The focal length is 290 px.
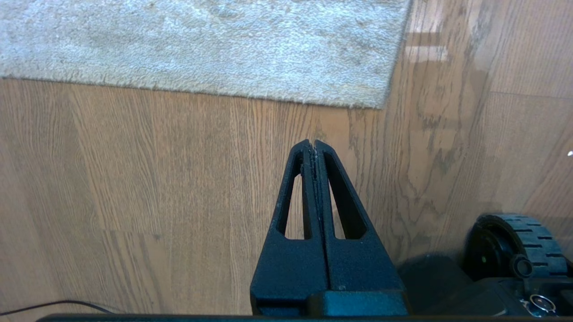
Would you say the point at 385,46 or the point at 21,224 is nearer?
the point at 385,46

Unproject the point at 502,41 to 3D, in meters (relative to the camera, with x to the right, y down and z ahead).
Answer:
(0.296, -0.174, 0.396)

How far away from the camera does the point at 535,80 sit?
414 mm

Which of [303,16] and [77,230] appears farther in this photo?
[77,230]

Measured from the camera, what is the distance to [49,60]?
1.400ft

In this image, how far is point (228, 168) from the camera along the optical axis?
19.48 inches

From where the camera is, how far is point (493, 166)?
47.3cm

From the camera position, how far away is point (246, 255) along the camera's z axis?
0.573 m

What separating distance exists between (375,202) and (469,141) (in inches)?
6.99

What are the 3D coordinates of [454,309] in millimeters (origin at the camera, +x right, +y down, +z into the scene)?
(200, 172, 345)

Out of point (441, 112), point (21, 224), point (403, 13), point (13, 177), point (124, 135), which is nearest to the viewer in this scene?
point (403, 13)

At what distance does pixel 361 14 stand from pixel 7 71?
53.3 centimetres

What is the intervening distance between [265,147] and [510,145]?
39.2 centimetres

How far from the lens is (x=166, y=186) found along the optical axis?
1.690ft

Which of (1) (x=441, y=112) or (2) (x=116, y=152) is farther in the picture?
(2) (x=116, y=152)

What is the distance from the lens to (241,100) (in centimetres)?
44.5

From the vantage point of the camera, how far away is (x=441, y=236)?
536mm

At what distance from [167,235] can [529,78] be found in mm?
656

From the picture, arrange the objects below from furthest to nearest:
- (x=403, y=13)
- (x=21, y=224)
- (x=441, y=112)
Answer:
1. (x=21, y=224)
2. (x=441, y=112)
3. (x=403, y=13)

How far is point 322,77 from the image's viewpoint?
0.408 m

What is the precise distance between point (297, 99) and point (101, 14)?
296mm

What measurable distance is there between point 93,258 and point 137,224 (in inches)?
6.23

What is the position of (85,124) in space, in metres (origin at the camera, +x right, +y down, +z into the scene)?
(-0.336, -0.071, 0.476)
